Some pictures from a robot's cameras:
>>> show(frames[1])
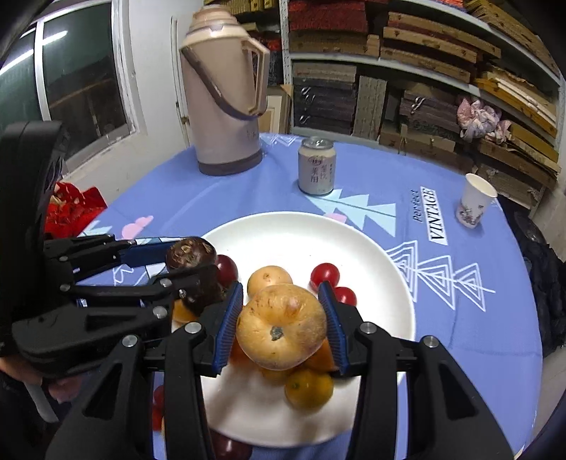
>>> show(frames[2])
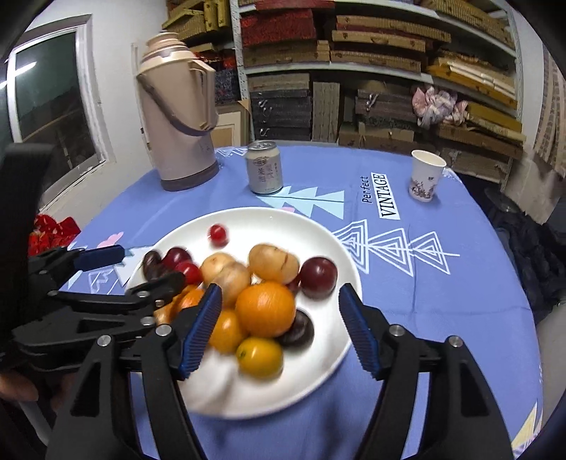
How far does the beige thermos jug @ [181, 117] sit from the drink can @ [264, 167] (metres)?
0.219 m

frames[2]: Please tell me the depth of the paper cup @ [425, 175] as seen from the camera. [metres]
0.317 m

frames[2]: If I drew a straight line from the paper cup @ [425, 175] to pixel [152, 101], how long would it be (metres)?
0.555 m

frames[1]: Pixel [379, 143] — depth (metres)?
1.144 m

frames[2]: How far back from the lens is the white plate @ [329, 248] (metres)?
0.245 m

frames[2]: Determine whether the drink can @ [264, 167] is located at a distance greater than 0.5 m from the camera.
no

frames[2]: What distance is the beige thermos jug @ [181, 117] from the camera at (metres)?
0.372 m

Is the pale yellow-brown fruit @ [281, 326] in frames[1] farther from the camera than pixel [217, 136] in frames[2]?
no

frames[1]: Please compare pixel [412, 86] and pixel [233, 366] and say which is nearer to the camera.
pixel [233, 366]

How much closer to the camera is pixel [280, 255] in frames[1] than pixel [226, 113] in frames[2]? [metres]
0.954 m

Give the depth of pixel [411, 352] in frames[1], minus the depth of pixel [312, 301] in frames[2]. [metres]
-0.152 m

